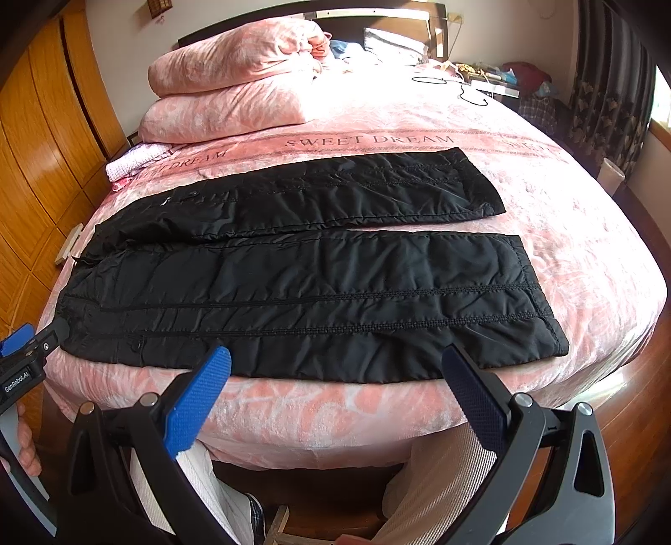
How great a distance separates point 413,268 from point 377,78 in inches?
46.14

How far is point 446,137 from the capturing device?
21.03 inches

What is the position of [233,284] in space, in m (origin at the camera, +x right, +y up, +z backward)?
(-0.135, -0.012, -0.319)

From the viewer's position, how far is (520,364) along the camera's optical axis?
21.1 centimetres

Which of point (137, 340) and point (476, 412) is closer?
point (476, 412)

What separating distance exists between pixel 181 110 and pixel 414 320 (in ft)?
2.88

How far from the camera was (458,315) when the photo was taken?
25.6cm

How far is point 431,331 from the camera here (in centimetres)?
25.0

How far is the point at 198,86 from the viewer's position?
0.55 metres

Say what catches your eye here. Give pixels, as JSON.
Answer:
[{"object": "pink cover", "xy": [566, 201]}]

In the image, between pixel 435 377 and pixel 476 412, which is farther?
pixel 435 377

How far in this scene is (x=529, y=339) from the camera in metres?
0.22

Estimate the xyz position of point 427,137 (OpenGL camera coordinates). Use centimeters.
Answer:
(22.4, 34.0, -53.7)

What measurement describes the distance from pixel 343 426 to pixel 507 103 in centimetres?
218.3

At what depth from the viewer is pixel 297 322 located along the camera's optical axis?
0.918ft

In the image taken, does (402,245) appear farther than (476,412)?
Yes

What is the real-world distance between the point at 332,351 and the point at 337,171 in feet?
1.04

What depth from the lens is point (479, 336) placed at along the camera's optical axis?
0.23m
